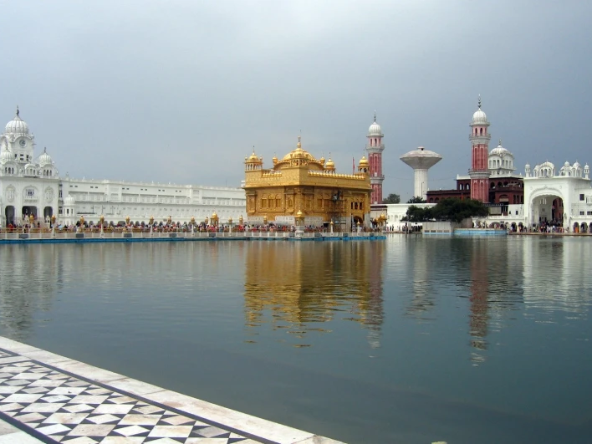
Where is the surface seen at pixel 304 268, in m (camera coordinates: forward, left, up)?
(22.37, -0.32, -1.72)

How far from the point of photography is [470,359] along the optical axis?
857 centimetres

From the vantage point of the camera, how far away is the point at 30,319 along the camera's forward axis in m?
11.3

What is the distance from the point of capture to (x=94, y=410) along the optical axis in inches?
231

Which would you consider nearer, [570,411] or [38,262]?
[570,411]

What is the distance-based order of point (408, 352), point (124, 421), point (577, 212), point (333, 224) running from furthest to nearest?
point (577, 212), point (333, 224), point (408, 352), point (124, 421)

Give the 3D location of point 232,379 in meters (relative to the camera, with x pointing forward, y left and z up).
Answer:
(7.63, 0.80, -1.97)

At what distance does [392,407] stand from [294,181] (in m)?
50.2

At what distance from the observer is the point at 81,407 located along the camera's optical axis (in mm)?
5970

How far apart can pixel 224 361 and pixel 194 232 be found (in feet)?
143

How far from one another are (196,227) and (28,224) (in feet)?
53.8

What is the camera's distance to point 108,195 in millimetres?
77788

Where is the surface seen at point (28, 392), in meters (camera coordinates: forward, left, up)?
(6.43, 2.82, -1.80)

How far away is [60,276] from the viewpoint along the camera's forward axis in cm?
1909

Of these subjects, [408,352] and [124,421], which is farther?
[408,352]

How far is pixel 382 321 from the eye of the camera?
11.4 m

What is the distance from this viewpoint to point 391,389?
7.27 metres

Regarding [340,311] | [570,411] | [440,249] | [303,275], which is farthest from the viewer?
[440,249]

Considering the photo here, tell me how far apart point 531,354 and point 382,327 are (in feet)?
8.78

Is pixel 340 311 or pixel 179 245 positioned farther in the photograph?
pixel 179 245

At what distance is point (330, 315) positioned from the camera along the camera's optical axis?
11.8 metres

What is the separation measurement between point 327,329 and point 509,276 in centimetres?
1123

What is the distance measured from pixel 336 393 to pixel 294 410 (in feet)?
2.44
